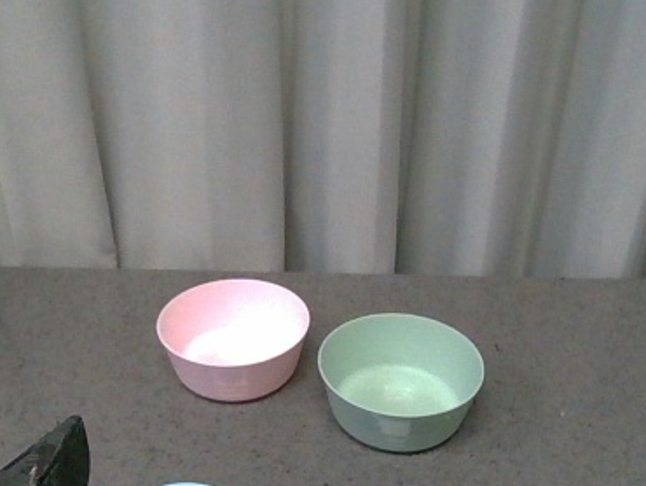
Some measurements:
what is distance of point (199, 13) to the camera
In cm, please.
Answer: About 57.9 centimetres
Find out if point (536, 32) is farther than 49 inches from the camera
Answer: No
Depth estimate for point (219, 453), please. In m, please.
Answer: About 0.478 metres
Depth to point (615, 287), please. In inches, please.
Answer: About 27.1 inches
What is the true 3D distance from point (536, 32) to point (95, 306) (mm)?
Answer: About 467 millimetres
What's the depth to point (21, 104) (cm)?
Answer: About 61.3 centimetres
